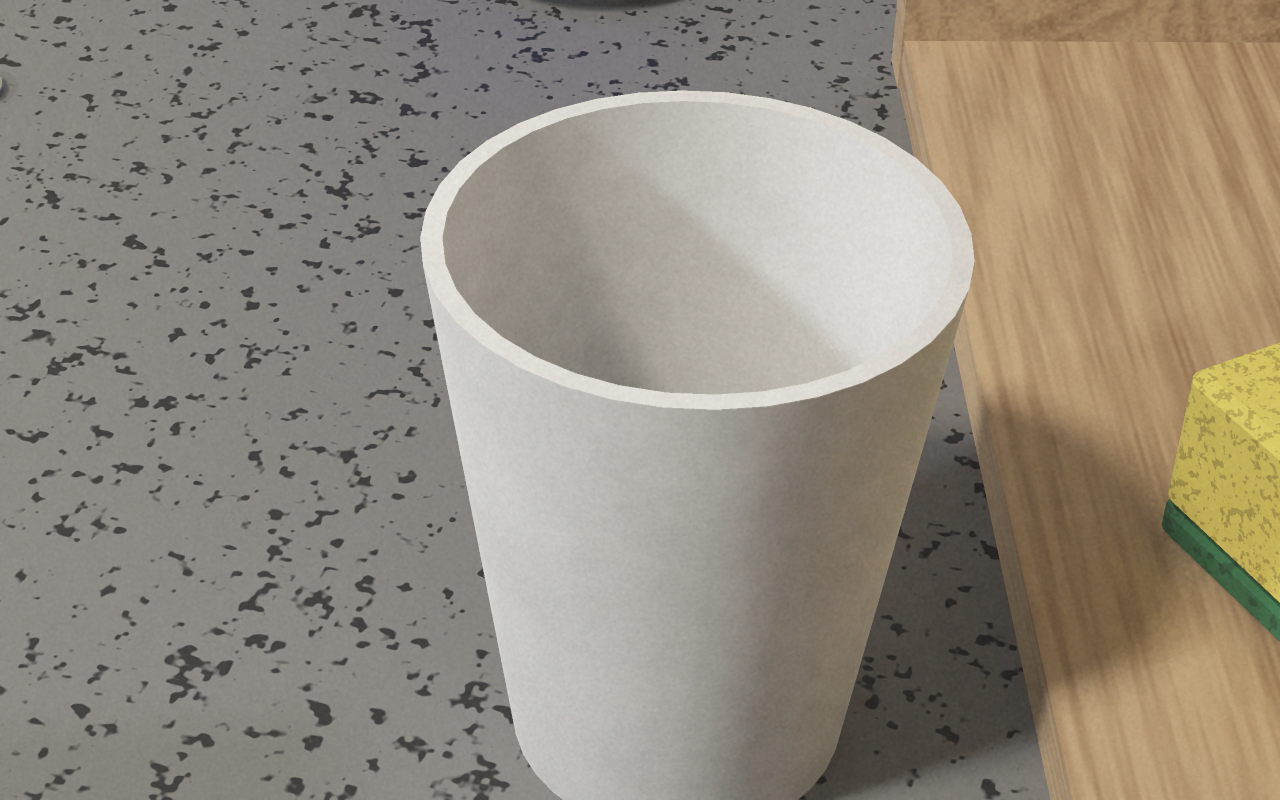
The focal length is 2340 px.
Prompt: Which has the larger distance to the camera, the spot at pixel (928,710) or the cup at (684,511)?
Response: spot at pixel (928,710)

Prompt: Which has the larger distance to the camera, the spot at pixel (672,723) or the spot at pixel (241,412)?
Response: spot at pixel (241,412)

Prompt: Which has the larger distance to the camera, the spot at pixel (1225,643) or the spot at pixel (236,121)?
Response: spot at pixel (236,121)

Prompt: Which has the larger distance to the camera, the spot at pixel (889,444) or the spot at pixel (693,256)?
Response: spot at pixel (693,256)

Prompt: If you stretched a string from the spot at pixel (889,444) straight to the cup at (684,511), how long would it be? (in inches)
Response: 1.2

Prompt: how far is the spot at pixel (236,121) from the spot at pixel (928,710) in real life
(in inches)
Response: 8.8

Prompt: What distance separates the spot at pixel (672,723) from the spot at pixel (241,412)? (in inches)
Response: 5.3

